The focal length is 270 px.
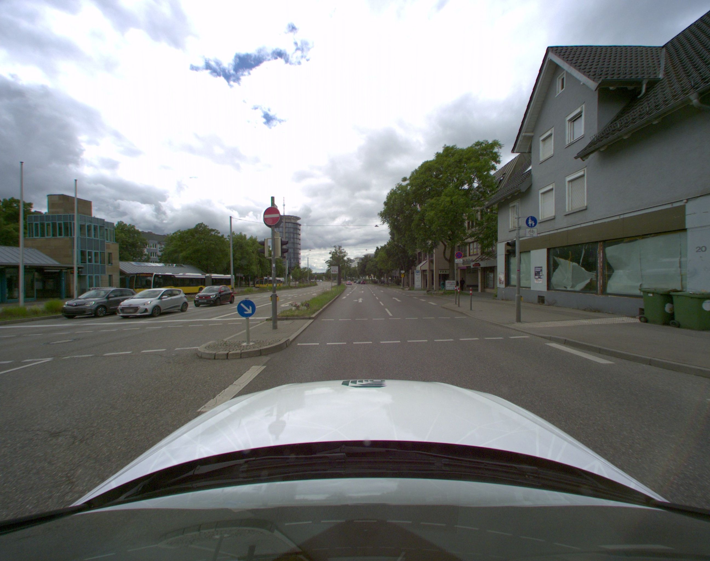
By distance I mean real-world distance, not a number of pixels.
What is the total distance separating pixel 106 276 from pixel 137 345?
3458cm

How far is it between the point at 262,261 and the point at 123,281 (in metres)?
43.2

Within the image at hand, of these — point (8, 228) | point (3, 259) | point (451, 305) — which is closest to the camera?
point (451, 305)

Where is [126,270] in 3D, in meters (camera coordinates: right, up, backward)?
(-31.57, 1.14, -35.89)

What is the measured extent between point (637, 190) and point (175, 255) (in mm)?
65963

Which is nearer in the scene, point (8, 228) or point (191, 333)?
point (191, 333)

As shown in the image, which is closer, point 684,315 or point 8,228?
point 684,315

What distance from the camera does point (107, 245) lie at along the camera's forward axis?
1241 inches

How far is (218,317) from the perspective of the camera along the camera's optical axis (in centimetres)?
1254

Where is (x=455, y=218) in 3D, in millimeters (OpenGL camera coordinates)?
(7786, 4867, -21763)

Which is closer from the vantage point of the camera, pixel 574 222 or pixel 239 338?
pixel 239 338

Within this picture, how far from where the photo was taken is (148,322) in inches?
462

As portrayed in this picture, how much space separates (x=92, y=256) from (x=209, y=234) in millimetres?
25081

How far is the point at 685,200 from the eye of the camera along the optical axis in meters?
7.67

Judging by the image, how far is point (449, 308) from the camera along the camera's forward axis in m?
13.9

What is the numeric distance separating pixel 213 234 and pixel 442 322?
55.4 meters

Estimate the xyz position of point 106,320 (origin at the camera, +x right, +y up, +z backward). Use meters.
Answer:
(-12.62, -2.02, -13.21)

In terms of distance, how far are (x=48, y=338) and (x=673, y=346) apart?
52.5ft

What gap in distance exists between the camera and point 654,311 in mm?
7893

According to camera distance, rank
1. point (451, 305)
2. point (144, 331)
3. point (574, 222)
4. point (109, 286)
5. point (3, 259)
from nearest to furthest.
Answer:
point (144, 331)
point (574, 222)
point (451, 305)
point (3, 259)
point (109, 286)

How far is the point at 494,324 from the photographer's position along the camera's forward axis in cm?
894

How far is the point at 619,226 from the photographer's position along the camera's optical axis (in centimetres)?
962

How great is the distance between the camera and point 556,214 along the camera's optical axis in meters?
12.7
